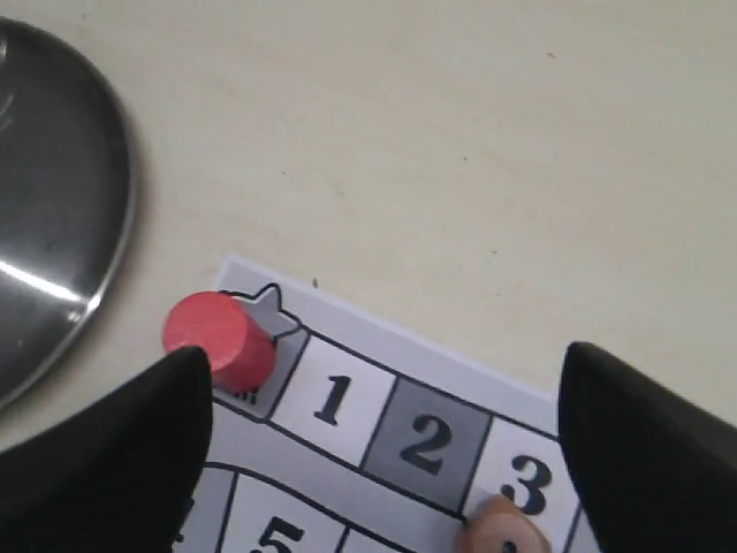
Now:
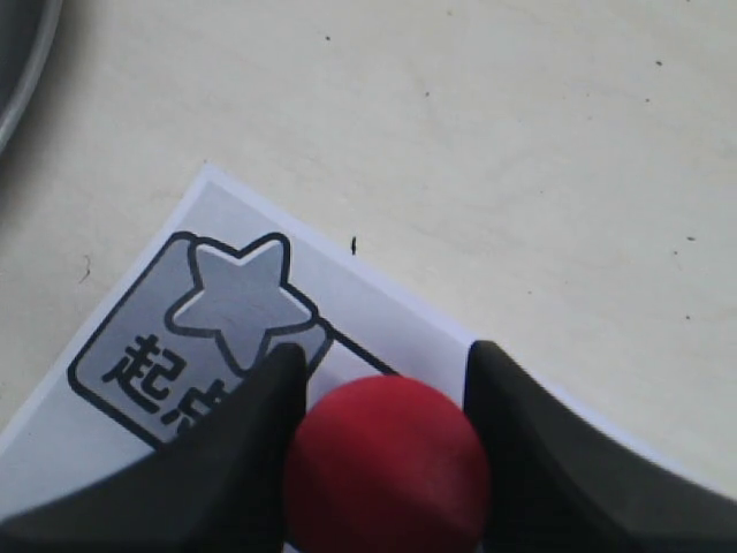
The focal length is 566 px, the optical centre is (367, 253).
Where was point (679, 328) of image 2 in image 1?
[495, 299]
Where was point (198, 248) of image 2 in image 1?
[232, 298]
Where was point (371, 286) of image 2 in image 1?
[327, 303]
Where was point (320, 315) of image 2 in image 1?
[302, 323]
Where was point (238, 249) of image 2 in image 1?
[253, 295]
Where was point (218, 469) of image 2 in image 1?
on the gripper
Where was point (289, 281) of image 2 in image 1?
[283, 308]
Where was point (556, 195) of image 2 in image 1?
[421, 238]
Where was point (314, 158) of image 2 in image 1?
[287, 239]
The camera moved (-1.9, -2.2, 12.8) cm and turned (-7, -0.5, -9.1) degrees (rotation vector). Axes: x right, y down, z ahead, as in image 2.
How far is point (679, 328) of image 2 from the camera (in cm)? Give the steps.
Match in image 1: (495, 299)
Lens distortion: small
Without the rotation = (495, 299) rotated by (7, 0.5, 9.1) degrees = (496, 250)
Disparity in x = 496 - 679 = -183 px
Pixels from centre = 496 - 367 = 129 px
Depth = (focal length × move right - pixels from centre × move ahead) / disparity = (566 × (-1.9) - 129 × 12.8) / (-183) = (-1075.4 - 1651.2) / (-183) = -2726.6 / (-183) = 14.9 cm
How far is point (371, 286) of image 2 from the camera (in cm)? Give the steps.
Match in image 1: (327, 303)
Lens distortion: small
Without the rotation = (327, 303) rotated by (7, 0.5, 9.1) degrees = (330, 227)
Disparity in y = 227 - 286 = -59 px
Pixels from centre = 227 - 253 = -26 px
Depth = (focal length × move down - pixels from centre × move ahead) / disparity = (566 × (-2.2) - (-26) × 12.8) / (-59) = (-1245.2 - (-332.8)) / (-59) = -912.4 / (-59) = 15.5 cm
